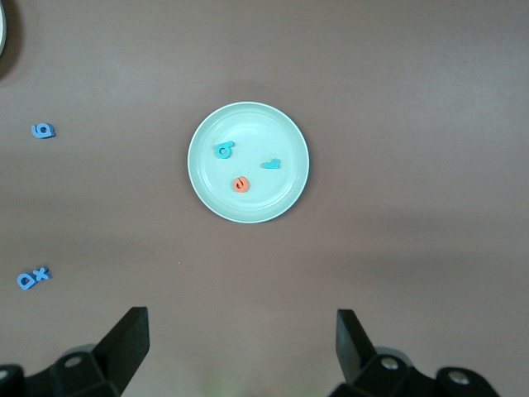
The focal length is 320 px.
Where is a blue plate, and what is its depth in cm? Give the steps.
Position in the image: (269, 152)
Edge pixels: (188, 162), (308, 162)
Size in pixels = 308 - 188 = 120 px
Physical size ≈ 19.8 cm
Distance from the camera = focal length · physical size / size in pixels = 320 · 19.8 / 120 = 52.8 cm
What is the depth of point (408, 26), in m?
0.496
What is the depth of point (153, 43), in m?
0.517
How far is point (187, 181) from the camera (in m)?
0.559
